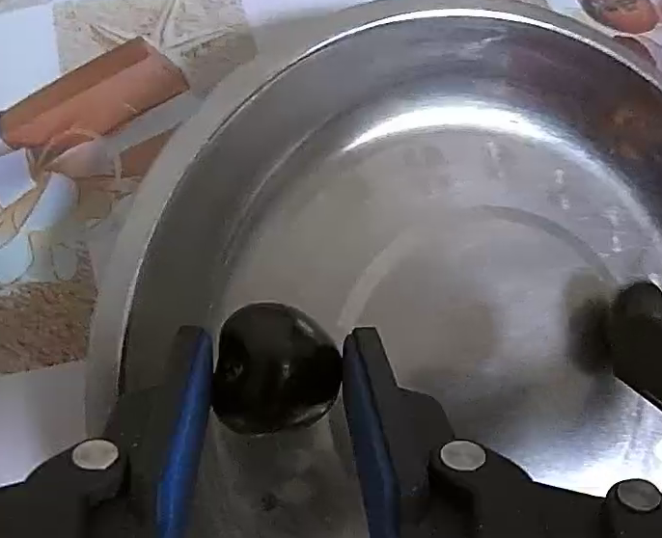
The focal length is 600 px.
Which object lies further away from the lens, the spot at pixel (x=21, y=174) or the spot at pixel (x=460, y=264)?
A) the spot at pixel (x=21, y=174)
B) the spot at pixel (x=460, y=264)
B) the spot at pixel (x=460, y=264)
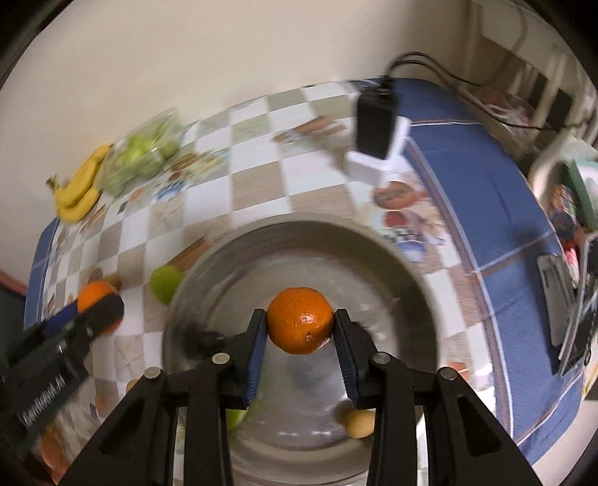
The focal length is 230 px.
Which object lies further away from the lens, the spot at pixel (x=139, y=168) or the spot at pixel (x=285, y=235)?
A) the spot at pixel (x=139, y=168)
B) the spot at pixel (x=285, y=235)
A) the spot at pixel (x=139, y=168)
